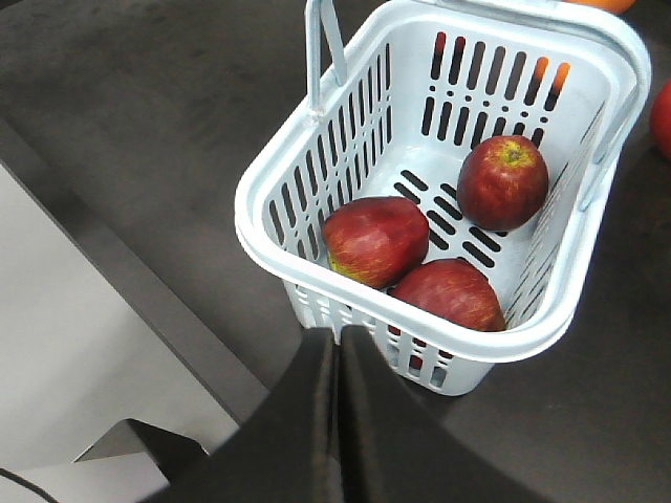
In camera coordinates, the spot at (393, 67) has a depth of 17.1 inches.
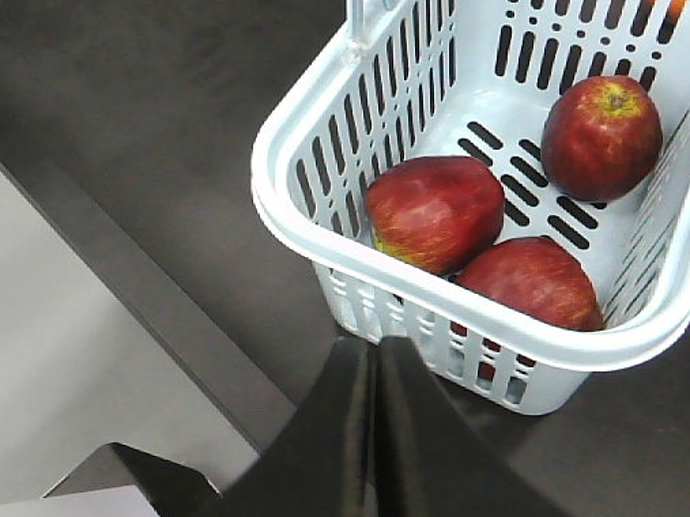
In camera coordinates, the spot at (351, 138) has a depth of 15.0 inches.
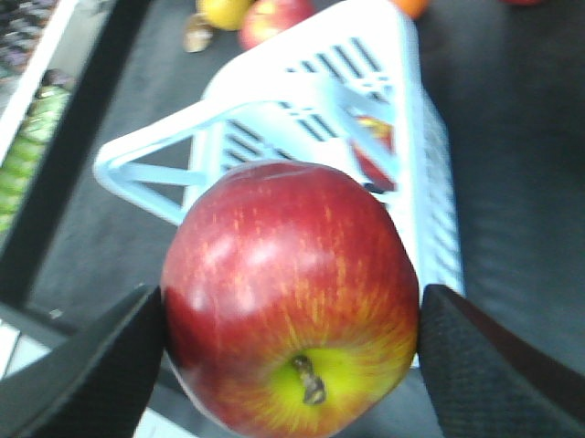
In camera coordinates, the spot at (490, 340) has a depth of 3.5 inches.
